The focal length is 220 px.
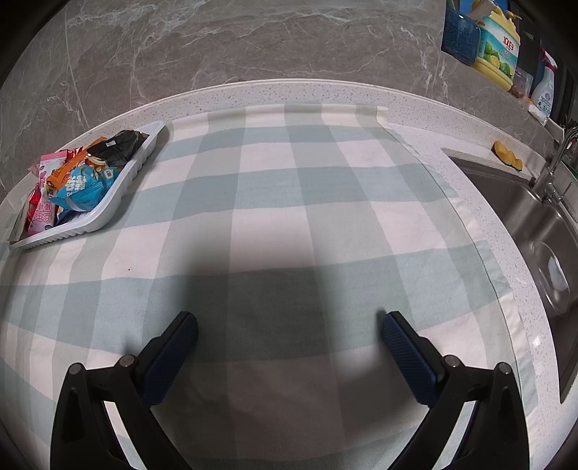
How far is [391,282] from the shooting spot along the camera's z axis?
123mm

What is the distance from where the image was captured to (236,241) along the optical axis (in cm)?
14.0

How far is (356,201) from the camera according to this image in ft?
0.54

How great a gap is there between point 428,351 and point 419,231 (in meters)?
0.10

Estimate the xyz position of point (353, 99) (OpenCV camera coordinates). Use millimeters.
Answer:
(92, -216, 254)

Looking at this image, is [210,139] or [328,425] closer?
[328,425]

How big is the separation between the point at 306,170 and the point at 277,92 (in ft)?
0.51

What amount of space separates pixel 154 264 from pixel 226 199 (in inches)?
2.91

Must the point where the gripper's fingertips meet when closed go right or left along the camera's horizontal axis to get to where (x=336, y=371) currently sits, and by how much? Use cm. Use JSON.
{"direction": "right", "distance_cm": 2.1}

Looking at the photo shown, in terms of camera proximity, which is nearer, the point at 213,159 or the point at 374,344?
the point at 374,344

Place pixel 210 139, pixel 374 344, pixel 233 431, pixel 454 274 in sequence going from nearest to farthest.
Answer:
pixel 233 431, pixel 374 344, pixel 454 274, pixel 210 139

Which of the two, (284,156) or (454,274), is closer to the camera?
(454,274)

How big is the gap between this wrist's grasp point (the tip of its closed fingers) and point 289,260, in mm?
31

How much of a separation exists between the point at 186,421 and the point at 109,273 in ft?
0.38

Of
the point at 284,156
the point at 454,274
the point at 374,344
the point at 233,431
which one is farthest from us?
the point at 284,156

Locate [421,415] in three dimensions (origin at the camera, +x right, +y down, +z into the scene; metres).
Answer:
(0.068, 0.084, 0.074)

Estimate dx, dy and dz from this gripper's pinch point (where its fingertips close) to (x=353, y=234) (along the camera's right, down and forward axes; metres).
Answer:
(0.042, -0.047, 0.015)

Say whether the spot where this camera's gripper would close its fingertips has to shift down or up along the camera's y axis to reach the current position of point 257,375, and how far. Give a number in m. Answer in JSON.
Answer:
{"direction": "down", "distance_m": 0.023}

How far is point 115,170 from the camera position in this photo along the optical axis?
0.17 meters

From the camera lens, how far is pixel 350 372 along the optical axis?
0.09m

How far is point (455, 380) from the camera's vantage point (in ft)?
0.16

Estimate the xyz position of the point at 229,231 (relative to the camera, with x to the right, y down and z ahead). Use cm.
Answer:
(-4.0, -1.3, 14.5)

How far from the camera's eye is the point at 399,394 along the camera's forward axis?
8.4 cm

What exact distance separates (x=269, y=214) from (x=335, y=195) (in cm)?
5.4

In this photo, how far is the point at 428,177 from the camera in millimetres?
183

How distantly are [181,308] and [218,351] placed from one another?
0.03m

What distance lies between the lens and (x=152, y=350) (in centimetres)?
6.7
